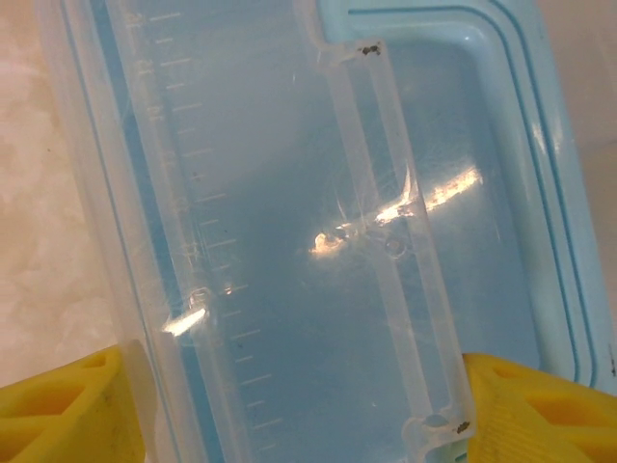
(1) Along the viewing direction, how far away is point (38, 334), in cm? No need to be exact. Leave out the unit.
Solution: 20
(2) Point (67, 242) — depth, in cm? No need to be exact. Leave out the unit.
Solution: 20
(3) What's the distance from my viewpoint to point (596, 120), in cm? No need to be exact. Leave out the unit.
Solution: 22
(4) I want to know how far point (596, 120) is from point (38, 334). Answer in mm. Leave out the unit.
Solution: 339
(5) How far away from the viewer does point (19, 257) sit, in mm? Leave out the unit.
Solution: 202
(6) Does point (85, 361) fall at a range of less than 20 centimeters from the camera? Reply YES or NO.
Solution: YES
